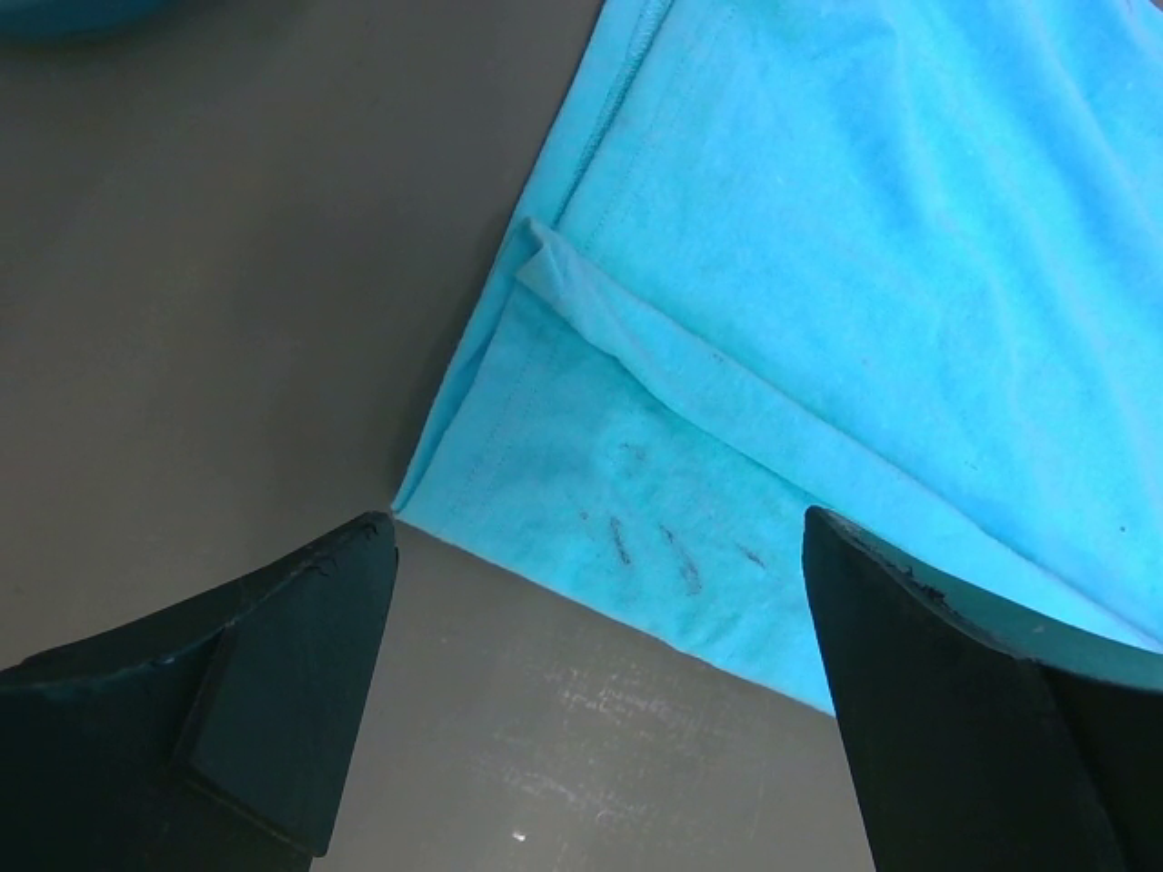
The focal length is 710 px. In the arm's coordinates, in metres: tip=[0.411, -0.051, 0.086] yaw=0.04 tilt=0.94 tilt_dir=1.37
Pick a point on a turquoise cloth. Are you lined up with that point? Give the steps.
Turquoise cloth: pixel (829, 255)
Where the gripper would land if lowered straight down: (530, 509)
Offset right in the picture ≈ 0.101 m
Offset up in the picture ≈ 0.083 m
Picture right, in the arm's axes = (cos(yaw), sin(yaw)) = (cos(0.04), sin(0.04)) = (0.999, 0.040)
Picture up, in the arm's axes = (-sin(yaw), cos(yaw)) = (-0.040, 0.999)
Move = offset right * picture right + offset up * picture up = 0.101 * (0.999, 0.040) + 0.083 * (-0.040, 0.999) = (0.098, 0.087) m
Target = tip + move = (0.411, -0.051) + (0.098, 0.087) = (0.509, 0.036) m
Distance to move = sqrt(0.098^2 + 0.087^2) = 0.131 m
Lined up (within 0.02 m)? 0.131 >= 0.02, so no
